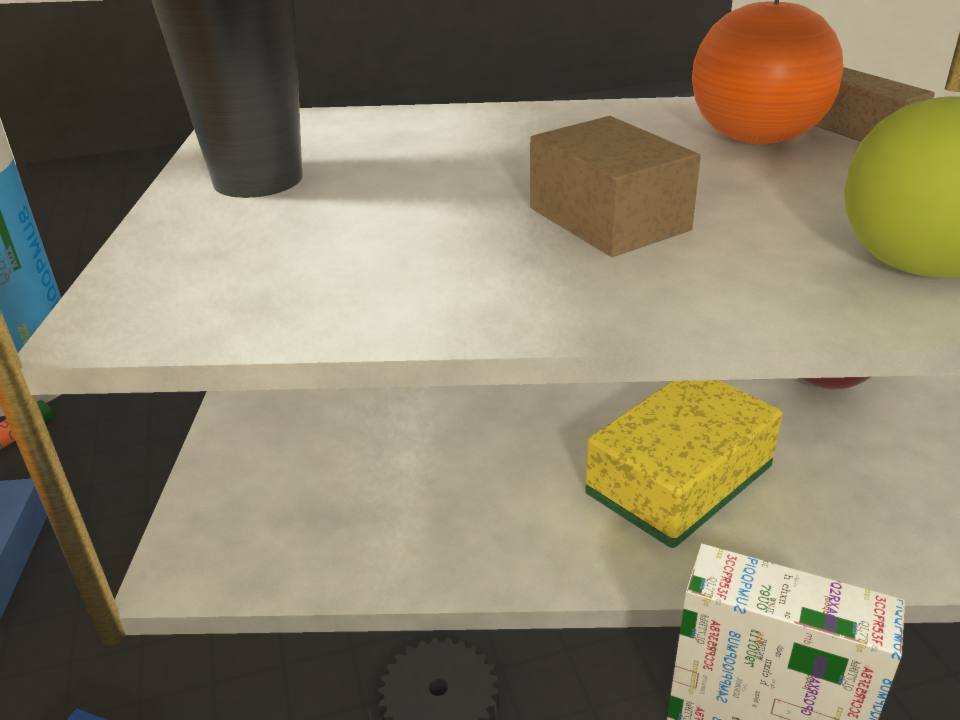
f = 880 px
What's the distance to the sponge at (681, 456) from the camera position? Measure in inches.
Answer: 17.8 inches
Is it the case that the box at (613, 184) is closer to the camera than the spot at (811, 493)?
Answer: yes
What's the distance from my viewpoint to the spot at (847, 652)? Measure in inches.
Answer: 12.6 inches
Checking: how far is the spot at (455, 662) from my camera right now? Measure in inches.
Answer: 15.8 inches
